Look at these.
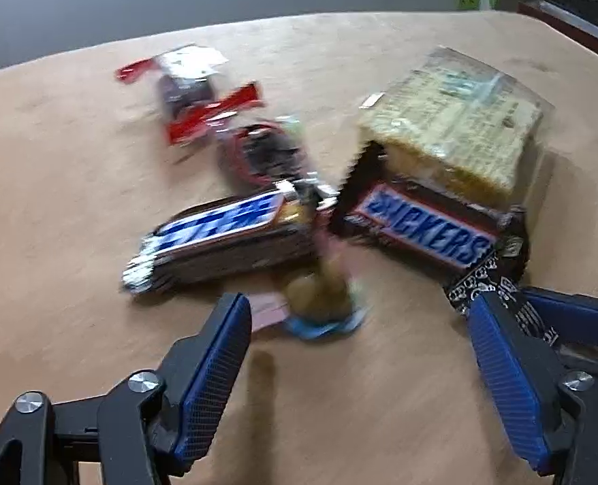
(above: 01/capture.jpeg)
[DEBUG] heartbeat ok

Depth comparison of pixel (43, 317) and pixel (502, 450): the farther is pixel (43, 317).
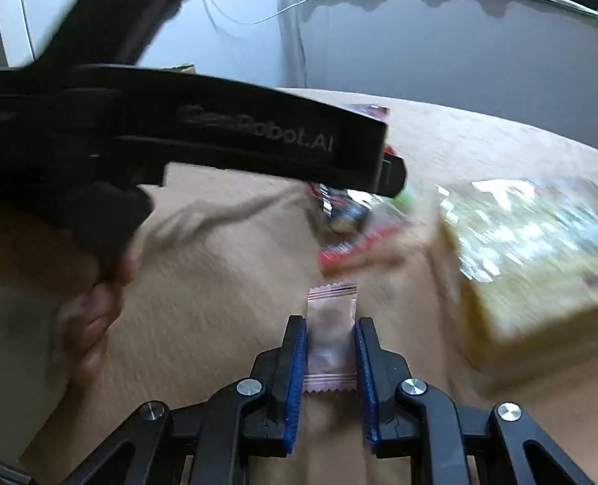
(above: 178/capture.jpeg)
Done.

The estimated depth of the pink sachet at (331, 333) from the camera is 12.1 centimeters.
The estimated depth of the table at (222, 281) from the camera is 15.7 centimeters.
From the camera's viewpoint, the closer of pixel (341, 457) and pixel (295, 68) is pixel (341, 457).
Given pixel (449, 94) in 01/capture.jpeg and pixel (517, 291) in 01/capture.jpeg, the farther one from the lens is pixel (449, 94) in 01/capture.jpeg.
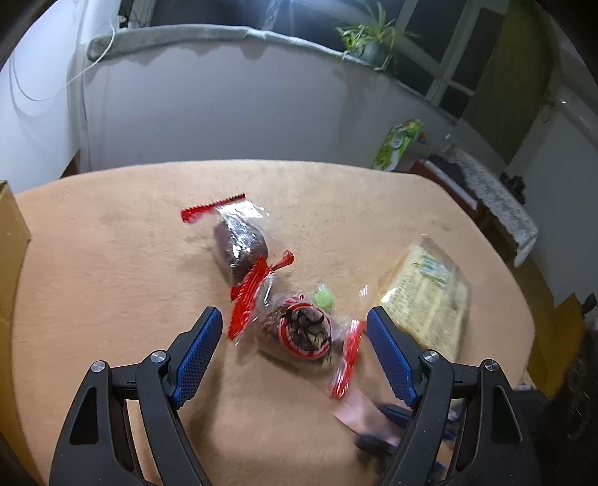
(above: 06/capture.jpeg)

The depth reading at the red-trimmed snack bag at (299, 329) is 11.8 centimeters.
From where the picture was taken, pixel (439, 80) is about 132.4 centimeters away.
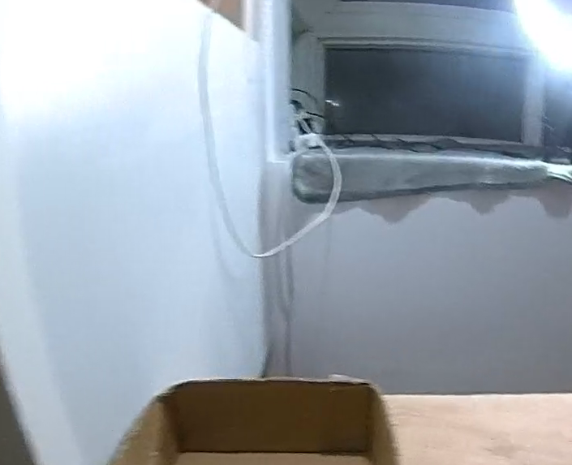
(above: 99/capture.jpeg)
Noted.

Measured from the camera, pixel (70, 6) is 24.4 centimeters away.
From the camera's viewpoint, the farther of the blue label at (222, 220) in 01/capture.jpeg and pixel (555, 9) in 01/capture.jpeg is pixel (555, 9) in 01/capture.jpeg.
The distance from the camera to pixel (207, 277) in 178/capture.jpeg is 16.0 centimeters.
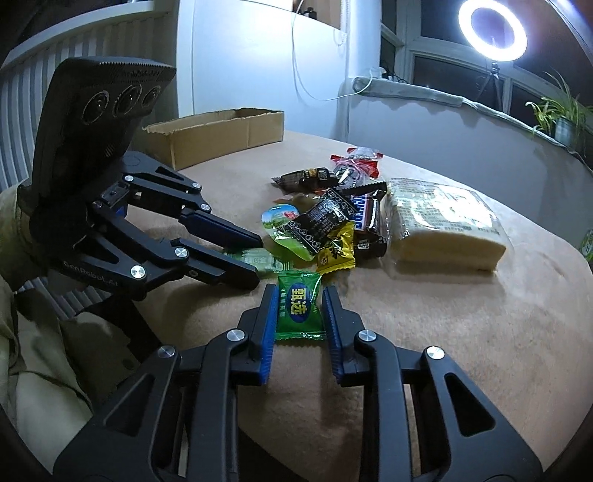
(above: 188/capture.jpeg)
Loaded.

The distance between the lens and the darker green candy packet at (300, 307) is 10.9 centimeters.
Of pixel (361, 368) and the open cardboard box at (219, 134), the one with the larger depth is the open cardboard box at (219, 134).
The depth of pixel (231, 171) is 28.9 centimeters.
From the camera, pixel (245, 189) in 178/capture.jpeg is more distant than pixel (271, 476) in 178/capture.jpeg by 12.7 centimeters.
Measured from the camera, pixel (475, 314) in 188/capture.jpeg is 11.0 centimeters away.
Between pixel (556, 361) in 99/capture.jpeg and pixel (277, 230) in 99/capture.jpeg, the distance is 55.2 centimeters.
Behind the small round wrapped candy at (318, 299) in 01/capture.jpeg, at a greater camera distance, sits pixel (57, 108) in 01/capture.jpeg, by 9.6 centimeters.
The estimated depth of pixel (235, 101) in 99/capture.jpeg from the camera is 63.2 centimeters.
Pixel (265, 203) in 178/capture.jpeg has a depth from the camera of 20.0 centimeters.
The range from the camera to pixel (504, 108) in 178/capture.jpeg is 55.7 centimeters.
